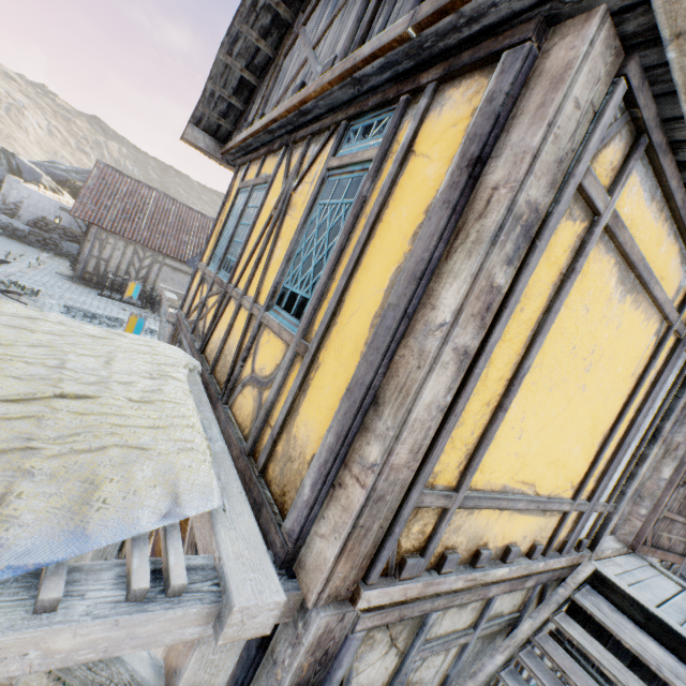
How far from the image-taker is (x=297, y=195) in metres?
3.36

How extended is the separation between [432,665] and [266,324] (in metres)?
2.90

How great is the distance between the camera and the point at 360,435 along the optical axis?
1738 mm

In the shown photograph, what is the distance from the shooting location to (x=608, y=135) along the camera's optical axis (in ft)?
5.45

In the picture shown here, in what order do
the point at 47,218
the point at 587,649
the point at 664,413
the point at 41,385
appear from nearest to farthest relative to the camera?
the point at 41,385 < the point at 587,649 < the point at 664,413 < the point at 47,218

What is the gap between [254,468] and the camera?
2.34 meters

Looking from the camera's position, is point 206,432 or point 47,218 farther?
point 47,218

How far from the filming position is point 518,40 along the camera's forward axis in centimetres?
159

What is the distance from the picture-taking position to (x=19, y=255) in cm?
1675

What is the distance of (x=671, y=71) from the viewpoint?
1447 millimetres

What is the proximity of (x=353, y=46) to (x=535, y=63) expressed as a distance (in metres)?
1.55

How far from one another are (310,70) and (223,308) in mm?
2620

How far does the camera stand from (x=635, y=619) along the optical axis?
3080 millimetres

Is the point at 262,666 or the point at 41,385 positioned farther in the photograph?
the point at 41,385

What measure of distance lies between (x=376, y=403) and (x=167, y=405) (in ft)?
5.77

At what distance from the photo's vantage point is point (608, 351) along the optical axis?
7.97 ft

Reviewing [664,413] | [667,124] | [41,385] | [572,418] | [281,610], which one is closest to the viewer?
[281,610]

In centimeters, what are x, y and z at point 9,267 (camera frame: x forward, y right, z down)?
(1441, -1402, -317)

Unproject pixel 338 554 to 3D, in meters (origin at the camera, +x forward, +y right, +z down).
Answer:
(1.64, -0.02, 1.01)

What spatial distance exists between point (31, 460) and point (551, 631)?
185 inches

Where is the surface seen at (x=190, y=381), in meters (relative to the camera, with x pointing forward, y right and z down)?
(3.47, -1.54, 0.38)

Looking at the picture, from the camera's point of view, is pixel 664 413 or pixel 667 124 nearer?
pixel 667 124

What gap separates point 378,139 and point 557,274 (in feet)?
4.99
